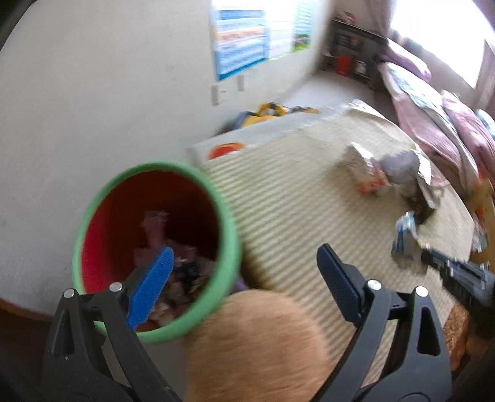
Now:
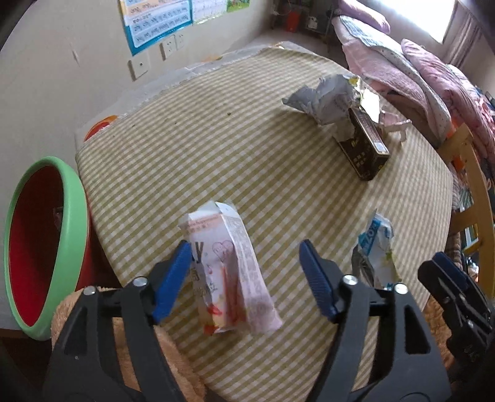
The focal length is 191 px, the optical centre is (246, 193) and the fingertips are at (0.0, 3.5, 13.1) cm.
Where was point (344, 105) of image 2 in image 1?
[412, 173]
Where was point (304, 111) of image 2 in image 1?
[385, 172]
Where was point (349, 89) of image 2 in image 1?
[417, 164]
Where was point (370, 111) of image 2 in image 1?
[424, 175]
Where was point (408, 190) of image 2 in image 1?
[442, 233]
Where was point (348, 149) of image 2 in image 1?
[411, 202]
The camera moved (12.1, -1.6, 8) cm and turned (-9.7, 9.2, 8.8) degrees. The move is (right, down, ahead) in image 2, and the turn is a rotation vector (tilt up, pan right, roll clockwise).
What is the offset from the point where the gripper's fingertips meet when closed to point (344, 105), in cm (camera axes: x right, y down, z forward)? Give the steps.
In image 1: (412, 173)
Lens distortion: too large to triangulate
Depth by eye ≈ 18.2 cm
Right of the camera ≈ 11.4 cm
Down from the camera ≈ -10.2 cm
Offset = (right, down, depth) - fingertips = (11.4, -10.2, 18.2) - (0.0, 3.5, 13.1) = (11.4, -13.7, 5.1) cm
Between the fingers? no
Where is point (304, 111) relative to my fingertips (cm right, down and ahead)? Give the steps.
In image 1: (385, 172)
Lens distortion: too large to triangulate
Depth by eye ≈ 22.1 cm
Right of the camera ≈ 7.6 cm
Down from the camera ≈ -10.6 cm
Offset = (right, down, depth) - fingertips = (7.6, -10.6, 22.1) - (0.0, 3.5, 13.1) = (7.6, -14.1, 9.0) cm
Between the fingers? no
